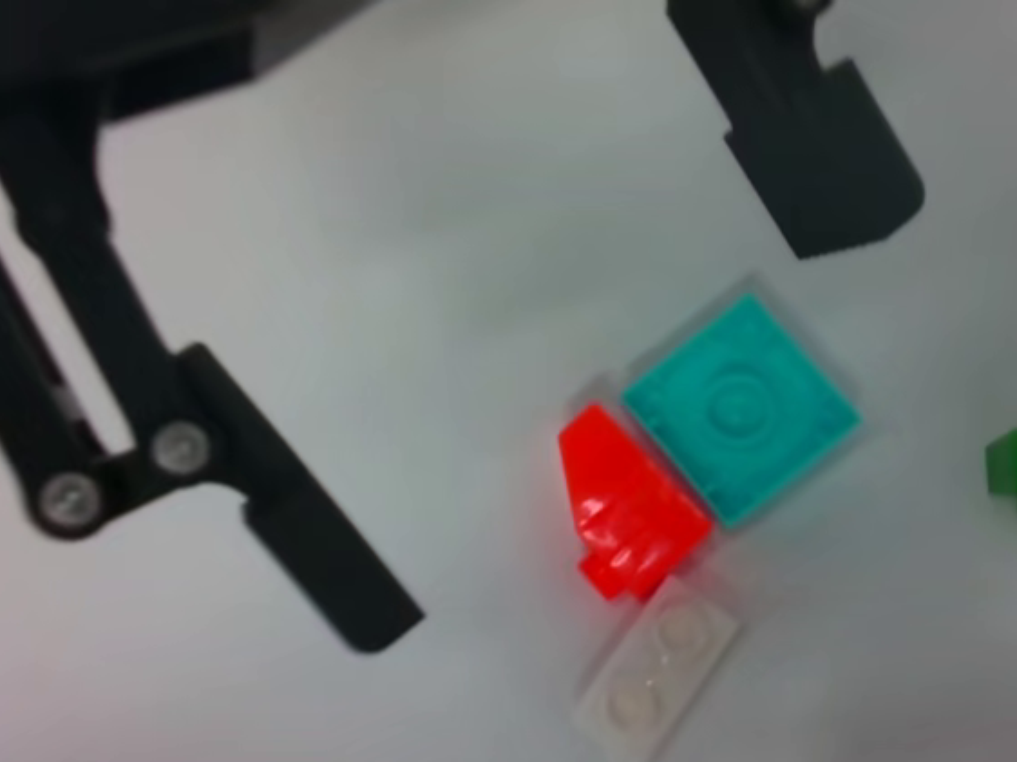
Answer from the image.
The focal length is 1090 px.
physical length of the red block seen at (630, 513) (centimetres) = 3
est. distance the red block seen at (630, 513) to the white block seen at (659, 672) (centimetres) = 3
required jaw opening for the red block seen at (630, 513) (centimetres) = 2
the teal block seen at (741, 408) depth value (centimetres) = 20
